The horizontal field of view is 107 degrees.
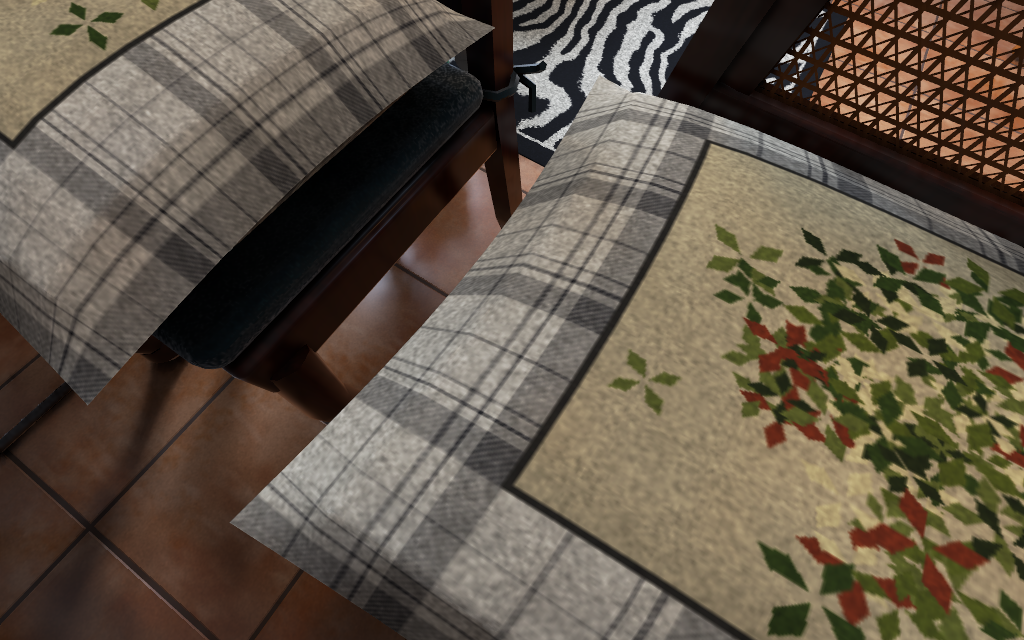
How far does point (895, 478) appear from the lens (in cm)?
13.6

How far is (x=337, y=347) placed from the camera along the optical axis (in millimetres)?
735

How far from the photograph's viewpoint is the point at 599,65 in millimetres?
1074

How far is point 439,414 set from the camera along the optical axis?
0.511 ft

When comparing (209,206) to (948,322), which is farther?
(209,206)

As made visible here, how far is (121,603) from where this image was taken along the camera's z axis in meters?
0.570

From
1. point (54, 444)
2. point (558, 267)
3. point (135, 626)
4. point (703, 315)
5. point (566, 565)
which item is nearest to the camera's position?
point (566, 565)

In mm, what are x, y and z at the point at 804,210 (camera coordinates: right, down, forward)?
(138, -52, 182)

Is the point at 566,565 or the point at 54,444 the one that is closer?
the point at 566,565

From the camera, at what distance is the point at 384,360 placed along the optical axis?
729mm

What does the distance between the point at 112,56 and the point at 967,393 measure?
1.393ft

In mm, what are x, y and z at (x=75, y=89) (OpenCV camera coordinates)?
(-221, -117, 195)

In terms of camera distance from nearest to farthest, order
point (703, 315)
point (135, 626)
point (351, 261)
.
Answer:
point (703, 315), point (351, 261), point (135, 626)

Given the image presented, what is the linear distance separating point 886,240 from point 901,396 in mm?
75

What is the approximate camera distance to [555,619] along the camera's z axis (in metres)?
0.128

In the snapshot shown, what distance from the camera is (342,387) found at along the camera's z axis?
0.405 metres

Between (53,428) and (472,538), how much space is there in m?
0.932

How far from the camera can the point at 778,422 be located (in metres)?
0.141

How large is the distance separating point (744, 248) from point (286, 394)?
1.204 feet

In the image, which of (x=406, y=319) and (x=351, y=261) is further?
(x=406, y=319)

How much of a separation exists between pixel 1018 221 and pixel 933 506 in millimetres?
255

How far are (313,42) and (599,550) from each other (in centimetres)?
31.2

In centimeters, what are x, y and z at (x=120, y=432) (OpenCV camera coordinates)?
(-67.0, 19.3, 65.9)
